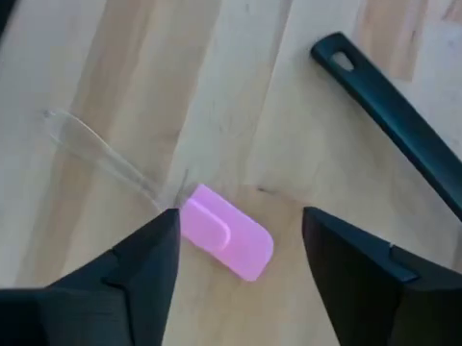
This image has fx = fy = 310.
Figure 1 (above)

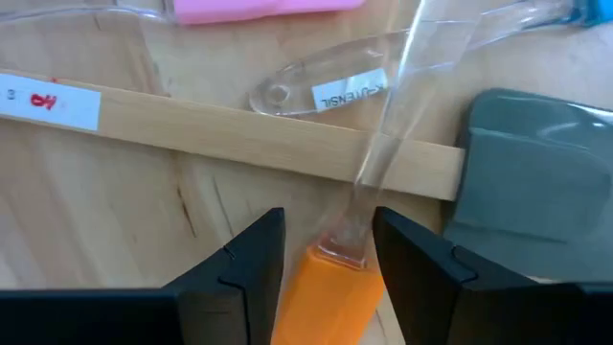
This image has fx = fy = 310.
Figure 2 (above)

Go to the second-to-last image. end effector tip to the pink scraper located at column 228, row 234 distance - 77 mm
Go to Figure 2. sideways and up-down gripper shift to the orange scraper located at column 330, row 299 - left: 2 mm / down: 16 mm
